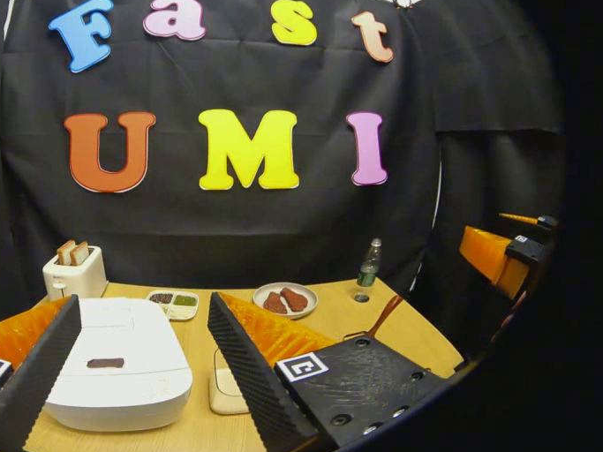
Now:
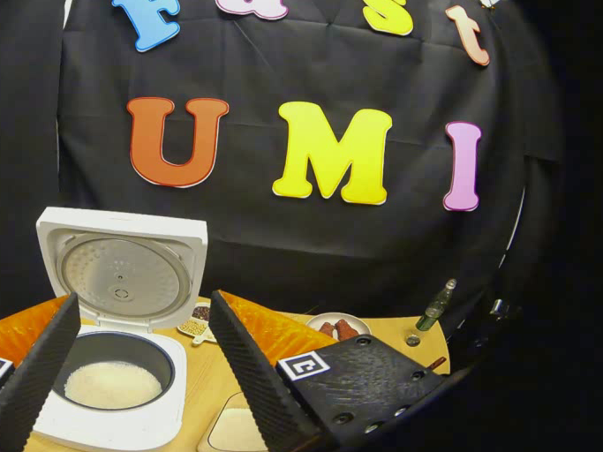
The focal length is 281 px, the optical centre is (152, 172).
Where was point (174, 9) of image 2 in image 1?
[106, 32]
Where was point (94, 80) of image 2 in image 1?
[32, 100]
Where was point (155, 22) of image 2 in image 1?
[89, 45]
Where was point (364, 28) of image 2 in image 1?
[271, 42]
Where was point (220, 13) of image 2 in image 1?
[146, 36]
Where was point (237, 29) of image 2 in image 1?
[160, 49]
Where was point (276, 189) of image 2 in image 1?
[202, 184]
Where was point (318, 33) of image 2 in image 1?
[231, 49]
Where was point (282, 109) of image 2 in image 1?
[201, 117]
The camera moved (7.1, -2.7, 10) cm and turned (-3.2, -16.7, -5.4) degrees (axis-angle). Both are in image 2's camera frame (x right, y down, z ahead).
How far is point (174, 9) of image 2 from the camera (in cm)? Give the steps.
Match in image 1: (106, 32)
Lens distortion: too large to triangulate
Depth by eye ~ 76.8 cm
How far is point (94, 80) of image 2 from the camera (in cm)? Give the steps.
Match in image 1: (32, 100)
Lens distortion: too large to triangulate
Depth by eye ~ 89.5 cm
